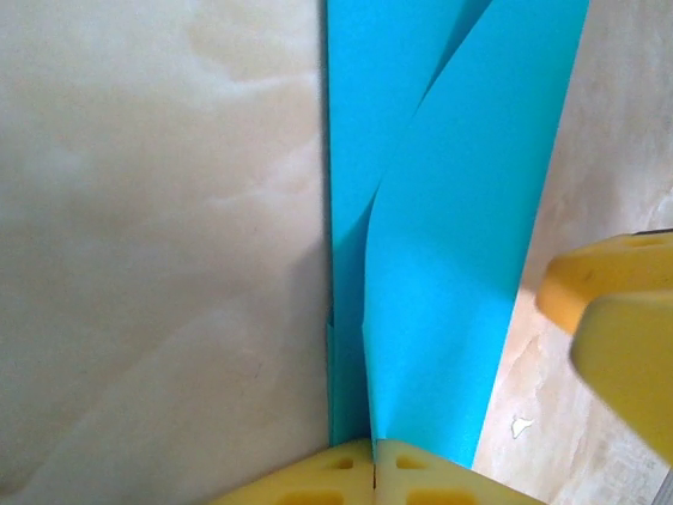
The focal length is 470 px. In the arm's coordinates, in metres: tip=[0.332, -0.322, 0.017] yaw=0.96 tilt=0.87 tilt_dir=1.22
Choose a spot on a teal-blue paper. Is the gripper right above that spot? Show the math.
Teal-blue paper: at (462, 182)
Spot straight below the gripper: (364, 457)
Gap right in the picture ≈ 0.024 m
Gap up in the picture ≈ 0.055 m
Picture right, in the arm's axes = (cos(yaw), sin(yaw)) = (cos(0.96), sin(0.96)) = (0.574, 0.819)
Picture up, in the arm's axes = (-sin(yaw), cos(yaw)) = (-0.819, 0.574)
Move = gap right * picture right + gap up * picture up = 0.024 * (0.574, 0.819) + 0.055 * (-0.819, 0.574) = (-0.031, 0.051) m
New position = tip + move = (0.332, -0.322) + (-0.031, 0.051) = (0.301, -0.271) m
Distance to move = sqrt((-0.031)^2 + 0.051^2) = 0.060 m
Lined up (within 0.02 m)? 0.060 >= 0.02, so no
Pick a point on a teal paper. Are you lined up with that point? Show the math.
Teal paper: at (390, 47)
Spot straight below the gripper: (364, 457)
Gap right in the picture ≈ 0.003 m
Gap up in the picture ≈ 0.076 m
Picture right, in the arm's axes = (cos(yaw), sin(yaw)) = (cos(0.96), sin(0.96)) = (0.574, 0.819)
Picture up, in the arm's axes = (-sin(yaw), cos(yaw)) = (-0.819, 0.574)
Move = gap right * picture right + gap up * picture up = 0.003 * (0.574, 0.819) + 0.076 * (-0.819, 0.574) = (-0.061, 0.046) m
New position = tip + move = (0.332, -0.322) + (-0.061, 0.046) = (0.271, -0.276) m
Distance to move = sqrt((-0.061)^2 + 0.046^2) = 0.076 m
Lined up (within 0.02 m)? 0.076 >= 0.02, so no
